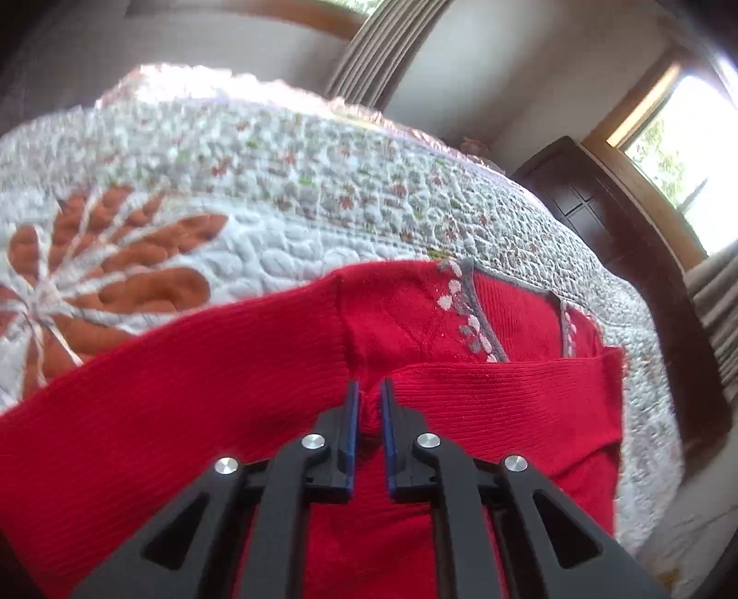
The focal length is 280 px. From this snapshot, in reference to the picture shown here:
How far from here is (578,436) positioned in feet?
0.636

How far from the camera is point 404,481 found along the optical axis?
2.56 inches

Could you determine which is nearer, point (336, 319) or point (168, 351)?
point (168, 351)

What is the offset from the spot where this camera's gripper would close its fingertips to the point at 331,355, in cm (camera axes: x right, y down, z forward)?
(-1.8, -1.4, 0.7)

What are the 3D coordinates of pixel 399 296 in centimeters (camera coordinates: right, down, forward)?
(1.9, -1.1, 18.0)

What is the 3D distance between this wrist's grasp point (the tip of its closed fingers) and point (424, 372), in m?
0.037

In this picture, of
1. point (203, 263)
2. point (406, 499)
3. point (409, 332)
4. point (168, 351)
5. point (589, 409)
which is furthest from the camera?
point (589, 409)

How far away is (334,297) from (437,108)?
1.855m

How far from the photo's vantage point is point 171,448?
0.282 feet

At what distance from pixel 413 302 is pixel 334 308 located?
0.193 feet

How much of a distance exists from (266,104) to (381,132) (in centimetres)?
13.1

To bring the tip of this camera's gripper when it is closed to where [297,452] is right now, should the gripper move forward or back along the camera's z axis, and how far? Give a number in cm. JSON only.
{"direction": "back", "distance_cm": 6.1}

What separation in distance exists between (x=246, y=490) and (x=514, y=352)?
21.9 cm

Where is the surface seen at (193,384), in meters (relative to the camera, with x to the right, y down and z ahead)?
(-0.075, 0.031, 0.102)

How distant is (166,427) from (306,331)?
0.081 metres

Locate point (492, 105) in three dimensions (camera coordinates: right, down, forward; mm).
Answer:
(850, -1433, 1410)

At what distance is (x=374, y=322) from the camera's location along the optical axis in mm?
162

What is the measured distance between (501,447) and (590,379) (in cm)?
18.8

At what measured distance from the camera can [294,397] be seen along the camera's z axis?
120mm

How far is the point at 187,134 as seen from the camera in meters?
0.163

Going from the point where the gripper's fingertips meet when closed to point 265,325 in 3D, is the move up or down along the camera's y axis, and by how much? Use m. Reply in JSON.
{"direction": "up", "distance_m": 0.029}

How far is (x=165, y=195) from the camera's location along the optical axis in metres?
0.133

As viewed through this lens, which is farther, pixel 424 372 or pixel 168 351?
pixel 424 372

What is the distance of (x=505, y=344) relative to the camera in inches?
8.35

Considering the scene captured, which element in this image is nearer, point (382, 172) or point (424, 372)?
point (424, 372)

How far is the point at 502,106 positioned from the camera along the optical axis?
55.64 inches

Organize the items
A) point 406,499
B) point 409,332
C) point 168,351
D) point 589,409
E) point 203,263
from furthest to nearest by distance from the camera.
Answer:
point 589,409 → point 409,332 → point 203,263 → point 168,351 → point 406,499
